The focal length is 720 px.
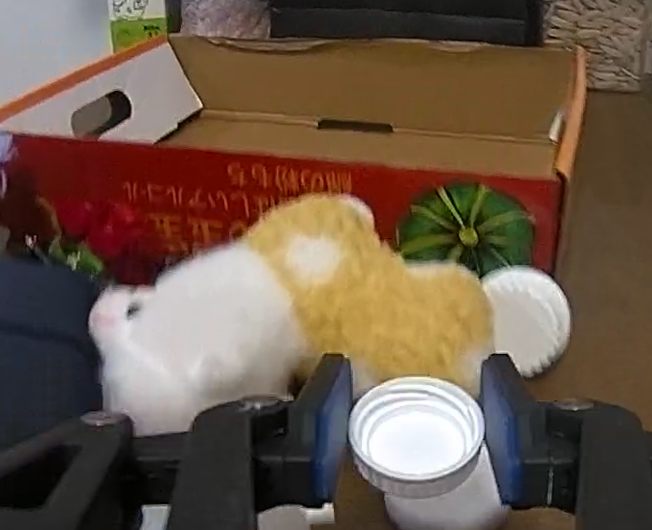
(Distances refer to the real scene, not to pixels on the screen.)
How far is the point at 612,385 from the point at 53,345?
0.217 meters

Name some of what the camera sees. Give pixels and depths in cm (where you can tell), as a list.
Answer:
- small white bottle (448, 515): 21.1 cm
- open cardboard box (261, 200)

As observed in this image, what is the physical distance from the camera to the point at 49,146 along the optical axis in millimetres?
356

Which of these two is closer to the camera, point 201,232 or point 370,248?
point 370,248

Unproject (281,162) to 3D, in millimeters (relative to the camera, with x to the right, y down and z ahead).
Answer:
(-19, -44, 312)

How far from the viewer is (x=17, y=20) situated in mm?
982

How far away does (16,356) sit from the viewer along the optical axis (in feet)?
0.805

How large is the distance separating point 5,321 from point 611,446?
0.239 meters

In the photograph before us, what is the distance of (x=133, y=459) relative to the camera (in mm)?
91

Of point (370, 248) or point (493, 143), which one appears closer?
point (370, 248)

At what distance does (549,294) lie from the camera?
264mm

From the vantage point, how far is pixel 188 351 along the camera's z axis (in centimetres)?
21.6

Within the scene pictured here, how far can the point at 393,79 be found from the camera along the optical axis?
20.23 inches

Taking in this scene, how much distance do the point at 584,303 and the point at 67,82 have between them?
354 millimetres

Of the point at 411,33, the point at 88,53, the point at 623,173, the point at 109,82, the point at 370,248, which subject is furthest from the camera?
the point at 88,53

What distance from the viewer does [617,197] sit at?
1.374 ft

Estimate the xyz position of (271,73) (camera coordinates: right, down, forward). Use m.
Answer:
(-0.044, -0.147, 0.546)

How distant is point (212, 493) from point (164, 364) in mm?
143
